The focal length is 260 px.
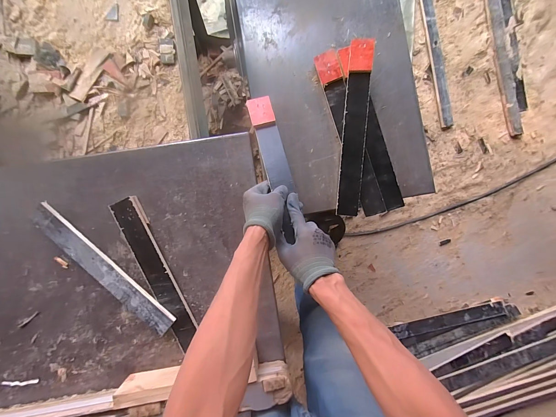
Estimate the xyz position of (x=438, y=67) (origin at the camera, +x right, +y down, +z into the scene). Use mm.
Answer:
(856, -751, 1362)

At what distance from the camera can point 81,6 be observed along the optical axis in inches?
25.50

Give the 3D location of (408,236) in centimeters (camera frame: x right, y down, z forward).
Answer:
(69.6, 15.0, 135.8)

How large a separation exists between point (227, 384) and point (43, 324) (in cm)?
52.0

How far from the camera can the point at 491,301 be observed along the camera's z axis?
1.378 m

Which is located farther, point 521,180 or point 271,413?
point 521,180

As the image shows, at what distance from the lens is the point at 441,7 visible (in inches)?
53.35

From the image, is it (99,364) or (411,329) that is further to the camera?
(411,329)

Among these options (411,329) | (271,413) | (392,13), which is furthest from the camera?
(411,329)

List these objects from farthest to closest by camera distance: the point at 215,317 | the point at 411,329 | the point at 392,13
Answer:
the point at 411,329
the point at 392,13
the point at 215,317

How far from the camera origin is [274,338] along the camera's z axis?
570 mm

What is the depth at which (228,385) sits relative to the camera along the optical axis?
0.289 meters

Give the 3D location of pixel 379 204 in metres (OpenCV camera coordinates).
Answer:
(0.223, -0.010, 0.562)

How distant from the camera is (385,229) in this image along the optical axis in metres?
1.349

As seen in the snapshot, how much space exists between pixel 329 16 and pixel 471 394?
1697mm

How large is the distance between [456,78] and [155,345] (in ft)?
5.909

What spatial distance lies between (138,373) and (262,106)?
634 millimetres

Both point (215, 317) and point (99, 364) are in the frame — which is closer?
point (215, 317)

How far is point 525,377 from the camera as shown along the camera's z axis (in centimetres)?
127.3

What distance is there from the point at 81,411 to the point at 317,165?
69.0 cm

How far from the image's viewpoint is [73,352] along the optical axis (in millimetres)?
551

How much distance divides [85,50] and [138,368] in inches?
30.56

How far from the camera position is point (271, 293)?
574mm
